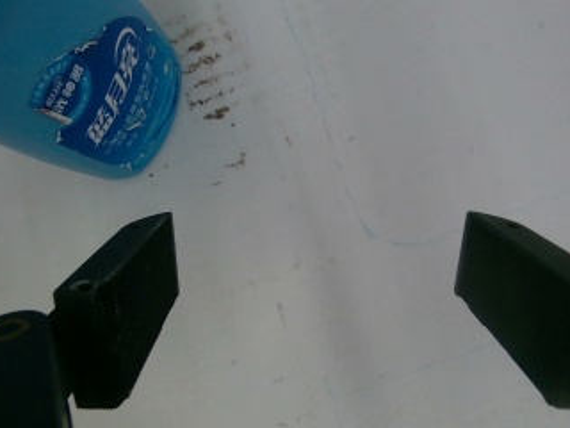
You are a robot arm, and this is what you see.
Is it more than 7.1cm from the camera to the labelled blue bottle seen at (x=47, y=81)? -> yes
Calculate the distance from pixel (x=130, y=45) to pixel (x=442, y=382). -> around 25cm
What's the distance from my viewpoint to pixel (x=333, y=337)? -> around 24cm
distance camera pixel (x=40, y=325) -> around 6cm
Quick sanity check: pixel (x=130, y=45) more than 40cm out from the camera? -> no
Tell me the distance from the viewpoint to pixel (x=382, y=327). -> around 24cm
